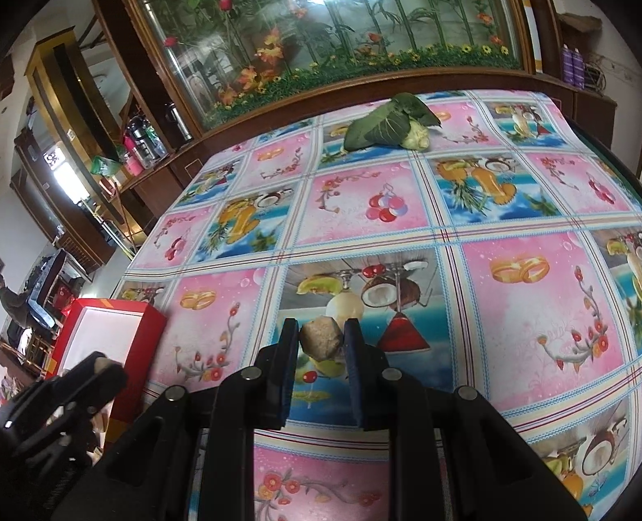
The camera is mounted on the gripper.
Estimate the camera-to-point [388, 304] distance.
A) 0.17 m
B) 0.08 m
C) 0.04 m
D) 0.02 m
A)
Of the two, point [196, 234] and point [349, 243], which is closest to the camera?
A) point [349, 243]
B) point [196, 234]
A)
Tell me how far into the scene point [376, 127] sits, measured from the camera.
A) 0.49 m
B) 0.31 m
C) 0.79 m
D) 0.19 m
B)
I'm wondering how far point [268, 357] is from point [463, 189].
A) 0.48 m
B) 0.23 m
B)
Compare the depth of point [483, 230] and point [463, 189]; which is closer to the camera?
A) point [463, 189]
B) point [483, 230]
B)
